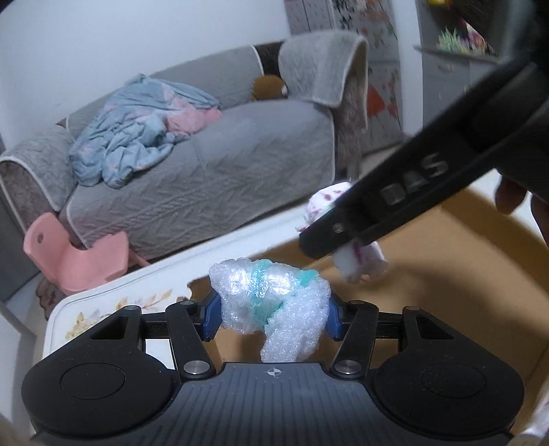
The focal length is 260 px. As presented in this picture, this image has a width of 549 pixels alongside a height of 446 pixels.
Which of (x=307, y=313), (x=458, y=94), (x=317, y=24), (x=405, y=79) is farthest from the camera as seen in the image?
(x=405, y=79)

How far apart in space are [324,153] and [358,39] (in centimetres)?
53.6

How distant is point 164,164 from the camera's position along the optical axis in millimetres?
875

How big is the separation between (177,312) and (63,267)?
2.932 feet

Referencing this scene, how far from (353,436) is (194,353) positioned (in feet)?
0.163

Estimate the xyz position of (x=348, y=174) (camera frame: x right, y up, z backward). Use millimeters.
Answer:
(388, 303, -1271)

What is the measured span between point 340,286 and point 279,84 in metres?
1.296

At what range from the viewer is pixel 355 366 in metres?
0.060

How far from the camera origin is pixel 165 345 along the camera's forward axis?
0.689 ft

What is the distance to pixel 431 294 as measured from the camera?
19.2 centimetres

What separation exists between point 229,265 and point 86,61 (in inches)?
64.98

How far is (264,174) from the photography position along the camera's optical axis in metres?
1.006

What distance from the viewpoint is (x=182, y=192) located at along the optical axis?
2.976 feet

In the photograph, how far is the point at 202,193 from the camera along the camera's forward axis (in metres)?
0.942

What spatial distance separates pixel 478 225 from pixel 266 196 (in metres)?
0.889

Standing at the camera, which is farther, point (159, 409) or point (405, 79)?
point (405, 79)

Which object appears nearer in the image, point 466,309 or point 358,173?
point 466,309

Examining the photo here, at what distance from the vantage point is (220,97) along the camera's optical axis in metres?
1.270

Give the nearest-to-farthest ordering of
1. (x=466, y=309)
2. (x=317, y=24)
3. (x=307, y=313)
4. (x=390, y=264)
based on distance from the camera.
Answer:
(x=307, y=313), (x=466, y=309), (x=390, y=264), (x=317, y=24)

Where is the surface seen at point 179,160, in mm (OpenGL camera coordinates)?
(-349, 270, -886)

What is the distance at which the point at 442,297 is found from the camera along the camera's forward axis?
18.6 centimetres

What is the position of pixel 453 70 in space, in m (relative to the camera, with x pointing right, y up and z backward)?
(0.954, 0.858, -0.903)
